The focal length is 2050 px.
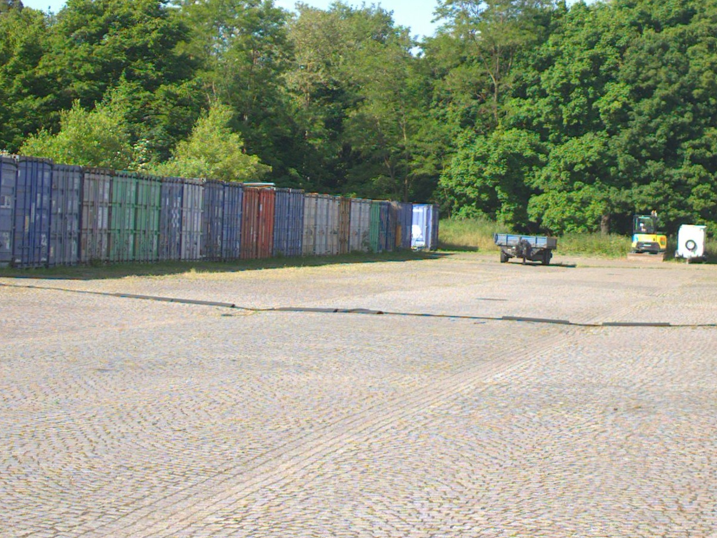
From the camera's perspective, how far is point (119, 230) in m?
53.7

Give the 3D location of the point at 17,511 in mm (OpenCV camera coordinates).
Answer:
(-1815, 1281, 10910)

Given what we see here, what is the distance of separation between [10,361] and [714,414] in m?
7.38

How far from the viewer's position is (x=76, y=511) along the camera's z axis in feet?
36.4

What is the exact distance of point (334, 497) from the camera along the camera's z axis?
1204 cm

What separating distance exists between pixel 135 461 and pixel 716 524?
4001mm

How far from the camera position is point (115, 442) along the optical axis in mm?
14233

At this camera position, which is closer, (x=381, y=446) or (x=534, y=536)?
(x=534, y=536)

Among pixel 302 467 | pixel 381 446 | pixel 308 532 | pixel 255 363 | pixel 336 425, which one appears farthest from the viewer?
pixel 255 363

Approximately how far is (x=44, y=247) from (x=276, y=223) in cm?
2388

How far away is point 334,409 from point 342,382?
8.96 feet

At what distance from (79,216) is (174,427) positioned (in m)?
35.7

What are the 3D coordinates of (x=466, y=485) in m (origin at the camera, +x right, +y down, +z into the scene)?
(0.67, 1.33, 12.63)

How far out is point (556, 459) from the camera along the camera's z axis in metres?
14.1

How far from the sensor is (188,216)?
60.1m

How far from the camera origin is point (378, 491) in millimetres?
12398

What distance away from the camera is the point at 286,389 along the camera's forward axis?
19.0 meters

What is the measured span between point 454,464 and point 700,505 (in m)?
2.32

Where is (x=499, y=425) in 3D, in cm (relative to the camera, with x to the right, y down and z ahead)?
(112, 125, 1639)

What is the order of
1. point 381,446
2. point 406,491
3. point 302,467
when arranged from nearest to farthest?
1. point 406,491
2. point 302,467
3. point 381,446

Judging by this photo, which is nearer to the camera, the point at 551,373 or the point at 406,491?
the point at 406,491

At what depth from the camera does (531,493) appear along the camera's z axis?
40.1 ft

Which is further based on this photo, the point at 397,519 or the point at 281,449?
the point at 281,449
